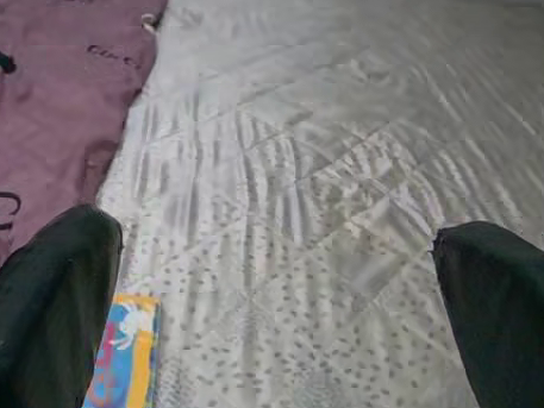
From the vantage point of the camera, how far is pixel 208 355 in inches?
18.34

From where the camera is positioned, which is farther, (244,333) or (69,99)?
(69,99)

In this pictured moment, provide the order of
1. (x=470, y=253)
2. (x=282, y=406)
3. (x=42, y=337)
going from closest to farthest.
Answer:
(x=42, y=337) → (x=470, y=253) → (x=282, y=406)

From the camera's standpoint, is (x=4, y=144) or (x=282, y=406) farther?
(x=4, y=144)

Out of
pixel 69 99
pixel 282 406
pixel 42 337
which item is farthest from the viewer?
pixel 69 99

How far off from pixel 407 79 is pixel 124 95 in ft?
1.846

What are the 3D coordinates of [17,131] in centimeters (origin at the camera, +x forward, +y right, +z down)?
(61.3, -33.3, -9.5)

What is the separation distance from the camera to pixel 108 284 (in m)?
0.092

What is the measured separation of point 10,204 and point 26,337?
526 millimetres

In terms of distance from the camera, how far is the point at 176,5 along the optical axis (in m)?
1.059

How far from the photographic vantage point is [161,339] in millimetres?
467

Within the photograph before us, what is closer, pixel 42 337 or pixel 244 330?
pixel 42 337

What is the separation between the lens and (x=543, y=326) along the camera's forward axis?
0.071 meters

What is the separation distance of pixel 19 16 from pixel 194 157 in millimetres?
467

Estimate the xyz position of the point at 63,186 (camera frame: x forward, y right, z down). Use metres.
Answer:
(0.543, -0.240, -0.021)

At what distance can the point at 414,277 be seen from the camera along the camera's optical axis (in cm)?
59.2

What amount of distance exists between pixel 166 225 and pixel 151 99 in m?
0.281

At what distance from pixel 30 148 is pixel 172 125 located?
212mm

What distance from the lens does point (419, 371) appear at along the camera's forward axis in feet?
1.630

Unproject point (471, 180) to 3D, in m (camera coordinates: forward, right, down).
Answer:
(0.766, 0.306, -0.036)

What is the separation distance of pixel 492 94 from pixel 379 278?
0.613 meters

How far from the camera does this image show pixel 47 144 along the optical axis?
59.8 cm

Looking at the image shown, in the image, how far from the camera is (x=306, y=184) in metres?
0.683
